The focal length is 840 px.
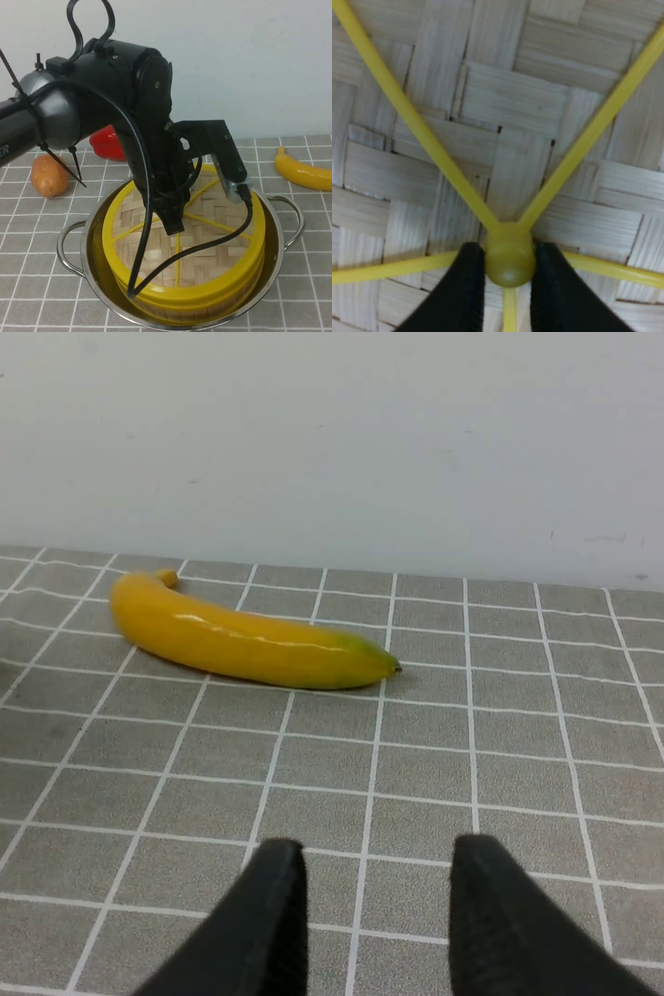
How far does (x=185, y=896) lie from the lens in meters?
0.329

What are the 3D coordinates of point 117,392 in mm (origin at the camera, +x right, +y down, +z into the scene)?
(-133, -169, 536)

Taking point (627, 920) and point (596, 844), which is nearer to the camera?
point (627, 920)

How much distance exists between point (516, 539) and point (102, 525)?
282mm

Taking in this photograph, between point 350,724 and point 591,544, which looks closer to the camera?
point 350,724

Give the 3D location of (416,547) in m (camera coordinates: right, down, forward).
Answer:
(0.057, -0.079, 0.574)

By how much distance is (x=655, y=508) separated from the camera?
54.2 cm

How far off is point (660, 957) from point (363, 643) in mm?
212

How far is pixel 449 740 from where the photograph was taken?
0.418 m

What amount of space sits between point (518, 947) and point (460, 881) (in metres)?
0.021

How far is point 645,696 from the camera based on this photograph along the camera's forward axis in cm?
45.2

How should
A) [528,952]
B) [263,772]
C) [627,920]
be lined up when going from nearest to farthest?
1. [528,952]
2. [627,920]
3. [263,772]

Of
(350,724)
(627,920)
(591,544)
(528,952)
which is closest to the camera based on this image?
(528,952)

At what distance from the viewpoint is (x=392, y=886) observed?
335mm

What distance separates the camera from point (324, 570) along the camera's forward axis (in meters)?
0.576

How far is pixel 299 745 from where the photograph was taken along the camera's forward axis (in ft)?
1.350

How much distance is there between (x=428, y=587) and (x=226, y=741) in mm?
207

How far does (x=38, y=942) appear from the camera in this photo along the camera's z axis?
12.20 inches

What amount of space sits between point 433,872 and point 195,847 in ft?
0.325

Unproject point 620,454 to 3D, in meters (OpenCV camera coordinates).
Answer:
(0.179, -0.130, 0.524)

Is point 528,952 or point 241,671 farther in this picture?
point 241,671

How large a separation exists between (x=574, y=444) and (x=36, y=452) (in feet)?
1.137

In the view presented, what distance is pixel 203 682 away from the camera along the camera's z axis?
45.6cm
